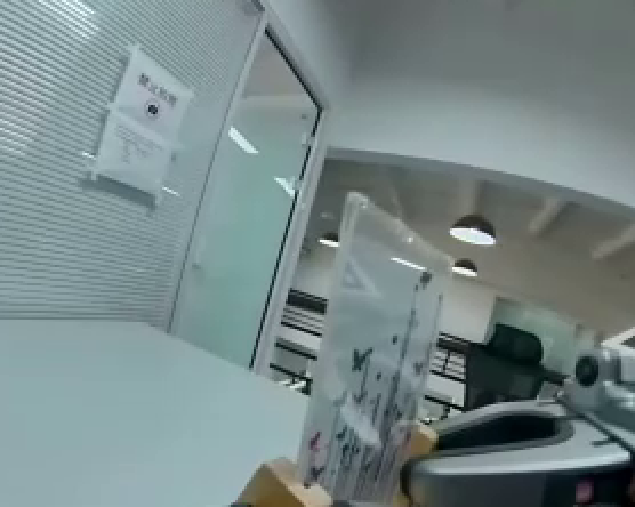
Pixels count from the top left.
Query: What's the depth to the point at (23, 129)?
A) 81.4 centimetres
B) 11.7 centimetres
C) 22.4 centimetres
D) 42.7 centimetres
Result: A)
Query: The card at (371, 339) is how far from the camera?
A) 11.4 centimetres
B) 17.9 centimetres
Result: A)
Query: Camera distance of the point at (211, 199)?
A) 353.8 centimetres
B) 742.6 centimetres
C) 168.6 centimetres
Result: C)
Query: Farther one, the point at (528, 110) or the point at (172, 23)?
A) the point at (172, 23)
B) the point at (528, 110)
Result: B)
